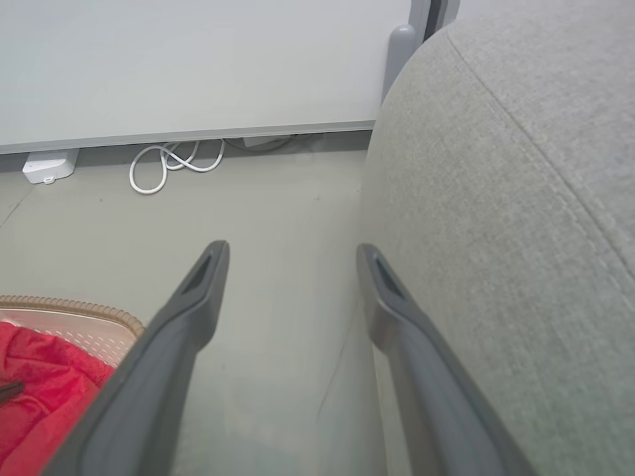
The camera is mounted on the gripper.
**Question:** distance from camera to the spot at (74, 377)?
**Answer:** roughly 30.9 cm

**Question:** Who is nearer to the camera, the spot at (622, 75) or the spot at (98, 129)?
**Answer:** the spot at (622, 75)

**Question:** Checking: how far is the spot at (531, 42) from my camera right now?
**Answer:** roughly 17.9 cm

**Question:** The spot at (531, 42) from the spot at (98, 129), distance?
**Answer:** roughly 69.0 cm

**Question:** From where this photo was taken, how far away is the spot at (455, 259)?
**Answer:** roughly 15.2 cm

**Question:** Which one's nearer, the spot at (555, 57) or the spot at (414, 434)?
**Answer:** the spot at (414, 434)

